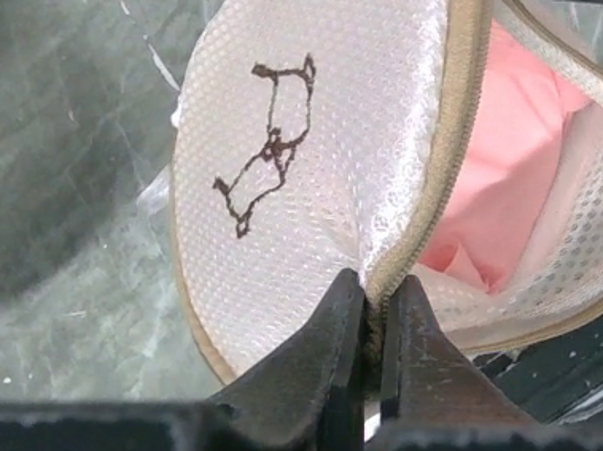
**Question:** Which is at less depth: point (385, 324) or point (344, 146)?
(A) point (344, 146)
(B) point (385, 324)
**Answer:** (B) point (385, 324)

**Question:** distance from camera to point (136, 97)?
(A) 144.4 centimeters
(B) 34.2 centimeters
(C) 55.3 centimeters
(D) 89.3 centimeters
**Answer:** (B) 34.2 centimeters

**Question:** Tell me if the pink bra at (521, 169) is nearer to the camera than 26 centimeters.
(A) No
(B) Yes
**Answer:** (B) Yes

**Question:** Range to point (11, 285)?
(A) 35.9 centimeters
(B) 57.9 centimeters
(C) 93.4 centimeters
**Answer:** (A) 35.9 centimeters

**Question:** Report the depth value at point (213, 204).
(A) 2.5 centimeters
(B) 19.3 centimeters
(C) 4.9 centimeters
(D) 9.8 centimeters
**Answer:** (B) 19.3 centimeters

